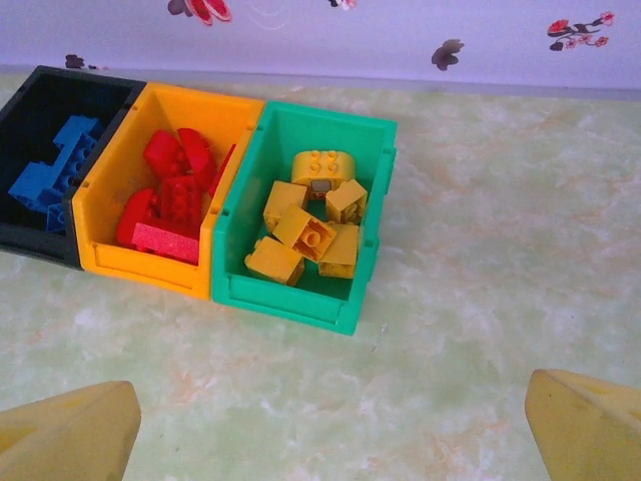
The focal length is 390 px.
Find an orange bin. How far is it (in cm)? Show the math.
Position in the image: (225, 119)
Endpoints: (132, 280), (186, 88)
Apparent size = sqrt((186 - 132)**2 + (280 - 88)**2) = 199 px
True size ~ 18.3 cm
Depth = focal length * true size / apparent size = 390 * 18.3 / 199 = 35.9 cm
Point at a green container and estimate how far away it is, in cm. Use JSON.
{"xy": [328, 303], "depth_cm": 30.3}
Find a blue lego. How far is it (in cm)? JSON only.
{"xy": [41, 185], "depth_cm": 37.4}
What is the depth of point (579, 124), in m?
0.437
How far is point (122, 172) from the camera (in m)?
0.347
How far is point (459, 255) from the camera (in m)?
0.368
